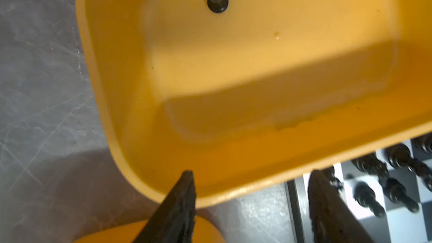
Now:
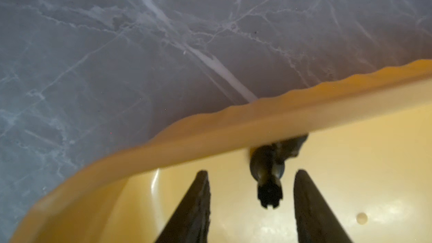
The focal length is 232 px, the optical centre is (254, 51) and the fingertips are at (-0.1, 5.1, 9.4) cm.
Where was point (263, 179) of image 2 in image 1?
out of view
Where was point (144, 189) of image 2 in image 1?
[142, 21]
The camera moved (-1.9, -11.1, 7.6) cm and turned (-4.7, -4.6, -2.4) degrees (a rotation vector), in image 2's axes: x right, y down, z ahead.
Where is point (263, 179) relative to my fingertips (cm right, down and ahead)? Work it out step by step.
Match in image 1: out of view, so can't triangulate
Depth by eye ~ 9.8 cm
Right of the camera ~ 0.4 cm
Down from the camera ~ 5.1 cm
Offset = (right, down, depth) - fingertips = (0.4, 5.1, 9.8) - (-0.1, 5.1, 9.4) = (0.5, 0.0, 0.4) cm
Is that point where the fingertips would close? yes
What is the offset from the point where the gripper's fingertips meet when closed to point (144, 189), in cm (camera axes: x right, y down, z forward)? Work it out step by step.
Match in image 1: (142, 21)
Lens distortion: small
Without the rotation = (142, 21) rotated by (4.7, 4.6, 2.4) degrees = (164, -1)
Disparity in y = -1 - 189 = -190 px
Pixels from centre = -1 - 51 = -52 px
Depth = (focal length * move down - pixels from centre * move ahead) / disparity = (232 * (-11.1) - (-52) * 7.6) / (-190) = (-2575.2 - (-395.2)) / (-190) = -2180 / (-190) = 11.5 cm
Right of the camera ~ -5.4 cm
Down from the camera ~ 6.4 cm
Offset = (right, down, depth) - fingertips = (-5.4, 6.4, 11.5) - (-0.1, 5.1, 9.4) = (-5.3, 1.3, 2.1) cm
Is that point where the fingertips would close? no
